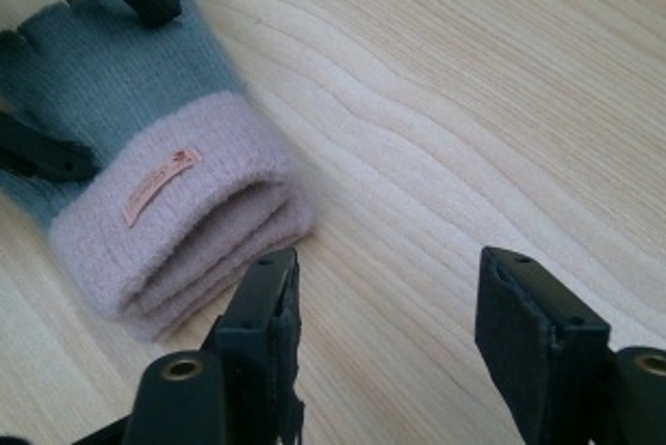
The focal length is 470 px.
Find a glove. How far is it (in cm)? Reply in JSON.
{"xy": [191, 202], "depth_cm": 14.2}
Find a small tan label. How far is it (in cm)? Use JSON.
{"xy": [187, 157], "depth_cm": 15.0}
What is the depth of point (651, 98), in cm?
19.4
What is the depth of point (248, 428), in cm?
7.4
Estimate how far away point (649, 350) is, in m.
0.07
